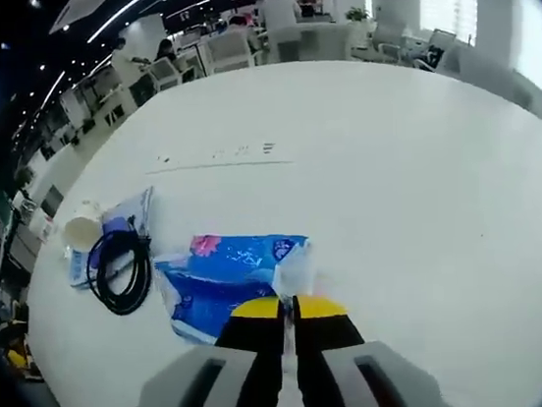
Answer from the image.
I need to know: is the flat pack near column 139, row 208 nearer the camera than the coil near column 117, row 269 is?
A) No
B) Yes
A)

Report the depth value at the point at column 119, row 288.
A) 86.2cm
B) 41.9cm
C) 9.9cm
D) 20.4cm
D)

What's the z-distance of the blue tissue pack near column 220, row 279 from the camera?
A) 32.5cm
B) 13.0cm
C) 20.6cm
B)

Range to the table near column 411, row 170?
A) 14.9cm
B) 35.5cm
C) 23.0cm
C)

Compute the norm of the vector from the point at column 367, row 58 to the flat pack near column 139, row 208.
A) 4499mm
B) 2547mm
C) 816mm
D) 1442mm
B)

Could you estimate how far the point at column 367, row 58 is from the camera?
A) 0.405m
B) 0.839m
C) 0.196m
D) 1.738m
D)

